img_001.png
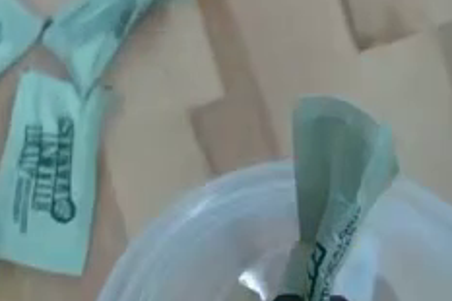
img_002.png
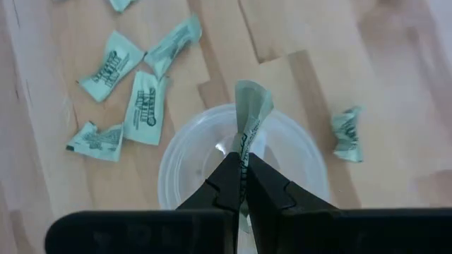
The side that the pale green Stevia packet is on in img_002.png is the left.
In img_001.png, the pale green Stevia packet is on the left.
